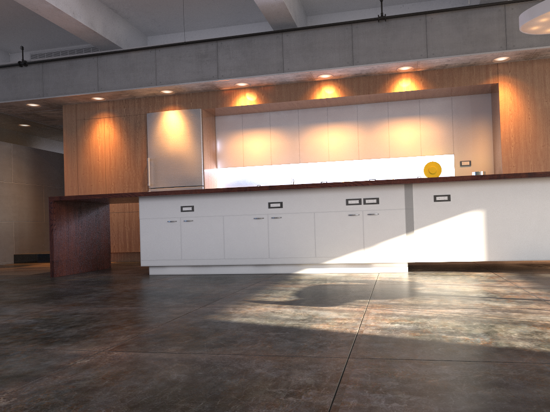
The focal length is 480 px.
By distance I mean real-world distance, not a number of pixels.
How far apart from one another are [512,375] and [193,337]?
1438mm

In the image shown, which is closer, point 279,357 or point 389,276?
point 279,357

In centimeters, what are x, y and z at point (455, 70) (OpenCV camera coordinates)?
(230, -211, 683)

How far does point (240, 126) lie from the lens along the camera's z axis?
808 centimetres

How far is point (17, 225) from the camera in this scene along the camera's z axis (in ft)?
28.0

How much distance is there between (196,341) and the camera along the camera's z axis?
2.24m

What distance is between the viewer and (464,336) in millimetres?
2180

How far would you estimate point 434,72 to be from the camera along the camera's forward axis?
22.6 feet

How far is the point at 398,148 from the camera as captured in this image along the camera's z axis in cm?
752

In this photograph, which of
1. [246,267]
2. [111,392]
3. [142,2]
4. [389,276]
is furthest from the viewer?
[142,2]

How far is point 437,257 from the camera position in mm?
4833

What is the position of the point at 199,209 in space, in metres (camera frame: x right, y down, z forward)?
(-1.08, -0.08, 5.38)

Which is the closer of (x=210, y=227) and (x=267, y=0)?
(x=210, y=227)

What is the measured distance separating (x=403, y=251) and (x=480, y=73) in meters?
3.39

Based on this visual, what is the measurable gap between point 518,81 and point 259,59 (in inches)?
144

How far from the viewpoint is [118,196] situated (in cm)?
547

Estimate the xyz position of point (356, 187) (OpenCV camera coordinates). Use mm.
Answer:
(649, -305, 5011)

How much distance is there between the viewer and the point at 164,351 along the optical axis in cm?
210

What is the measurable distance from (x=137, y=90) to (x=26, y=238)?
365 cm

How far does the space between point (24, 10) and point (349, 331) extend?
7.66 meters

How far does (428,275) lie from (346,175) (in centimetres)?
358

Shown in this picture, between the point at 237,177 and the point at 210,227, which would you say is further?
the point at 237,177

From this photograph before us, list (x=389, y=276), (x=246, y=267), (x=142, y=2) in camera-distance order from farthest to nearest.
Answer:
(x=142, y=2) → (x=246, y=267) → (x=389, y=276)
